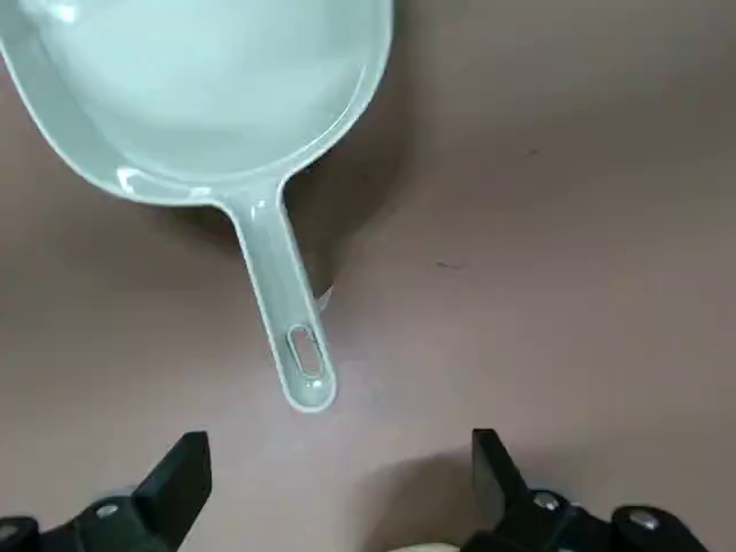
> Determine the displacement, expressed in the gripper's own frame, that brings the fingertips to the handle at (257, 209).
2.3 in to the left; 3.2 in up; 4.5 in forward.
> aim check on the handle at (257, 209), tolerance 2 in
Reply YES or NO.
NO.
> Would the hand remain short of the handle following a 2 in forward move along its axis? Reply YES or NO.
YES.
